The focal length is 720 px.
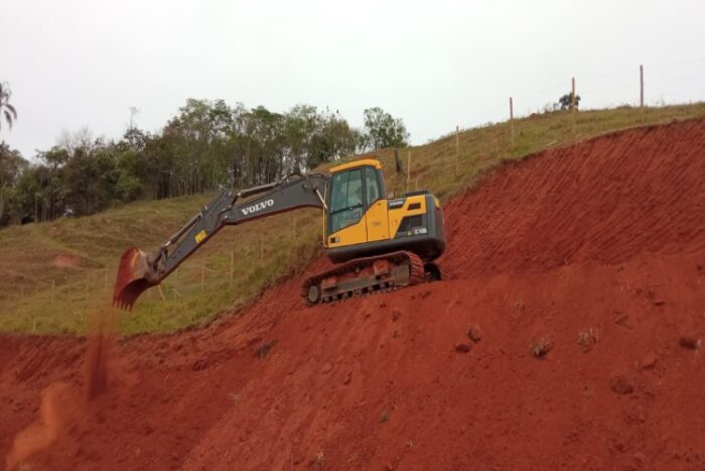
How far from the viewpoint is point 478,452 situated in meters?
7.78

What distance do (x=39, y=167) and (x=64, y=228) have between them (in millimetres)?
19083

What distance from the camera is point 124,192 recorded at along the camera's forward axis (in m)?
60.2

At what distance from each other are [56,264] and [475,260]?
97.1ft

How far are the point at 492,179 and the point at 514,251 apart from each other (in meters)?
4.29

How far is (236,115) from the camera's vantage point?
210ft

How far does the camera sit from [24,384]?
20.1 m

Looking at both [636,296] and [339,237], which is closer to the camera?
[636,296]

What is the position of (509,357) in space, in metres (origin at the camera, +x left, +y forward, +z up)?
(-1.95, 8.98, -1.52)

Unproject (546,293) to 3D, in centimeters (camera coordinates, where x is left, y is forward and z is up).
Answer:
(-260, 966, -78)

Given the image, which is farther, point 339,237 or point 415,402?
point 339,237

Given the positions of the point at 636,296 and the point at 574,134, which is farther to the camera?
the point at 574,134

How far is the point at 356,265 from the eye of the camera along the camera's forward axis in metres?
14.1

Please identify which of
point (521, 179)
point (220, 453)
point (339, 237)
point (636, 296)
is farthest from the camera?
point (521, 179)

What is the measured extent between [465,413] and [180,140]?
58.3 m

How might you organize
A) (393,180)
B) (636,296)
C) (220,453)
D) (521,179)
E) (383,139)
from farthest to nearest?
(383,139) > (393,180) > (521,179) > (220,453) > (636,296)

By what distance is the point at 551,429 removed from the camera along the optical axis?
24.9 feet

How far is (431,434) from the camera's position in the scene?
8.48 m

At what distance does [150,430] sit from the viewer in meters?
13.9

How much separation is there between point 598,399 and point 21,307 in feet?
93.1

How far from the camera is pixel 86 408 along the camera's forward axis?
15.6m

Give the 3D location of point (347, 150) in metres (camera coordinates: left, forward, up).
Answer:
(0.40, 63.75, 7.48)

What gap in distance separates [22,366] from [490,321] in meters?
16.7
